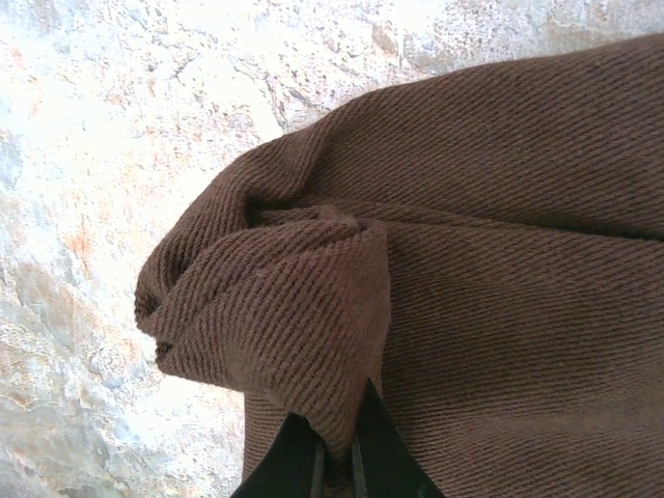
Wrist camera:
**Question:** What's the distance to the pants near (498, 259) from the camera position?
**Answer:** 4.1 in

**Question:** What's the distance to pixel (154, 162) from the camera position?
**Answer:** 4.7 in

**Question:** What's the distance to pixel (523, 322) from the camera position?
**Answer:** 4.2 in

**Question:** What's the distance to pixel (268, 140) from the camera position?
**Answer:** 4.3 in

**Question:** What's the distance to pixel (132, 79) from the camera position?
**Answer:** 4.5 in

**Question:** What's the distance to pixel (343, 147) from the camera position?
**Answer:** 4.2 in

